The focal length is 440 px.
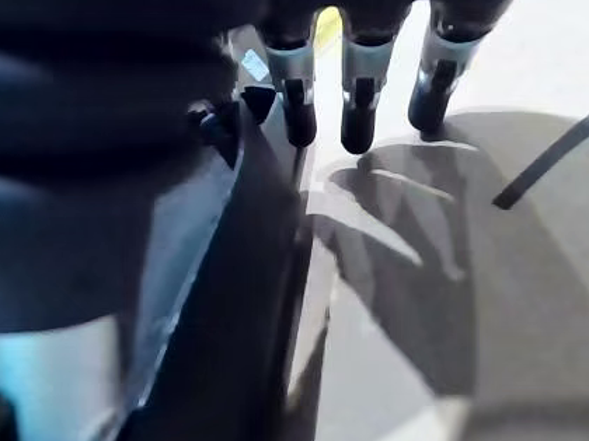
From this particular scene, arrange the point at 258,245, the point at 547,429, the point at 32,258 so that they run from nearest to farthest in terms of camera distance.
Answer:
the point at 32,258
the point at 547,429
the point at 258,245

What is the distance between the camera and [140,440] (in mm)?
78

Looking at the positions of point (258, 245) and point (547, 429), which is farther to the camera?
point (258, 245)

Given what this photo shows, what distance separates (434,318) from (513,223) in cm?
3.0

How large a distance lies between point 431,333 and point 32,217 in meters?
0.085

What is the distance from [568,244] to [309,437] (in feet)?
0.243

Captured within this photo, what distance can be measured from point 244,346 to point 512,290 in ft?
0.215

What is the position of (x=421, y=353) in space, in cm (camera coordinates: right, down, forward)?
(2.9, 3.1, 10.1)

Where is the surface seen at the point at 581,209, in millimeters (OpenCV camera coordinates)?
(63, -2, 97)

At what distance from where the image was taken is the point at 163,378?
86 millimetres

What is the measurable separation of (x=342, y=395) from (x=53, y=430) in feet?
0.217

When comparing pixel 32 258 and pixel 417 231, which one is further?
pixel 417 231

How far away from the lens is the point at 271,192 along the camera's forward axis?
148 millimetres

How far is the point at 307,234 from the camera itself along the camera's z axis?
166 mm

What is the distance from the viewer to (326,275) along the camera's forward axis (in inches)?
5.64

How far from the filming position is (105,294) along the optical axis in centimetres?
6.1

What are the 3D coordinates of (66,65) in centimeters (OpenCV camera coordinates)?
(-2.3, -1.6, 4.6)

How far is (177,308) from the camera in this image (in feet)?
0.312

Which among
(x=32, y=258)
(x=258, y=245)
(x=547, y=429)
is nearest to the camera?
(x=32, y=258)

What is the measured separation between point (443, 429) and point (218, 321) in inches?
2.15

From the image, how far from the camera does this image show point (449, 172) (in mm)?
135

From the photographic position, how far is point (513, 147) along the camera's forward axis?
0.123 metres

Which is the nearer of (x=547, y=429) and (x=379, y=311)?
(x=547, y=429)
